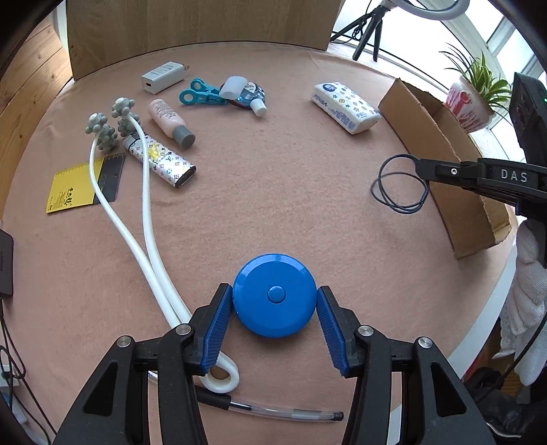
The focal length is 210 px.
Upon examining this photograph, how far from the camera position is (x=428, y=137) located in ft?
0.60

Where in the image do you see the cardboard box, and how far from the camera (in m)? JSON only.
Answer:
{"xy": [441, 151], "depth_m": 0.170}

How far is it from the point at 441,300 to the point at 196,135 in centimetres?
30.4

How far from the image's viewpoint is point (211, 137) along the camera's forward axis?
17.6 cm

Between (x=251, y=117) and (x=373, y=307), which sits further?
(x=251, y=117)

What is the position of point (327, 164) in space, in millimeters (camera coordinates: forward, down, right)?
(189, -62, 53)

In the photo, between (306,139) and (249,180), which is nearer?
(249,180)

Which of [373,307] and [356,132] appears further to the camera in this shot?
[356,132]

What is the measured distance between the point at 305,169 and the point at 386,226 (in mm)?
94

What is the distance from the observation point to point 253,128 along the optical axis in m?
0.19

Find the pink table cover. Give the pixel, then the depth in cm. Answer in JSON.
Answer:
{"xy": [274, 178], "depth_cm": 17.1}

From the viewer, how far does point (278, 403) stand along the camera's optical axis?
0.356ft

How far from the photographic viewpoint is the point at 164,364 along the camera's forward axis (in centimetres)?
5.4

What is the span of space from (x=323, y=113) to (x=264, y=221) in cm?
16.6

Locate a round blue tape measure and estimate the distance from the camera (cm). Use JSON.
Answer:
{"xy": [274, 294], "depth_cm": 11.1}

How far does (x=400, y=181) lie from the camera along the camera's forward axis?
20.5cm

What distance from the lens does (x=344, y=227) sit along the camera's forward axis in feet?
0.55

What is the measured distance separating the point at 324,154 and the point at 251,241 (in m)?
0.12

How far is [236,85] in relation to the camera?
18.0cm

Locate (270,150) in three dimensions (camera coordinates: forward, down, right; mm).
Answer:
(182, -72, -1)
